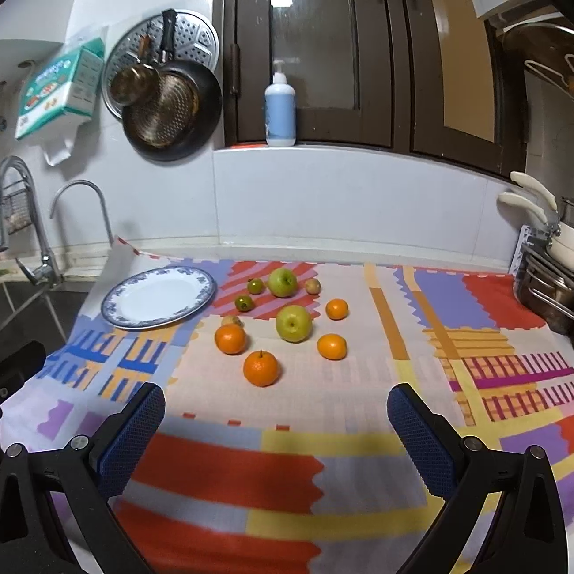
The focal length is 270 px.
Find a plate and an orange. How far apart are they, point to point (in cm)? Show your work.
Plate: at (155, 297), depth ≈ 46.8 cm
Orange: at (261, 367), depth ≈ 29.0 cm
Difference in the image plane ≈ 22.1 cm
Depth difference = 46.8 − 29.0 = 17.8 cm
Distance = √(difference in the image plane² + depth difference²) = √(22.1² + 17.8²) = 28.4 cm
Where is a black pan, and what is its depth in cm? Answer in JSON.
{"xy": [167, 128], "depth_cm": 40.8}
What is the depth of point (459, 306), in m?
0.435
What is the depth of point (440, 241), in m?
0.510
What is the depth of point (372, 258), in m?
0.538
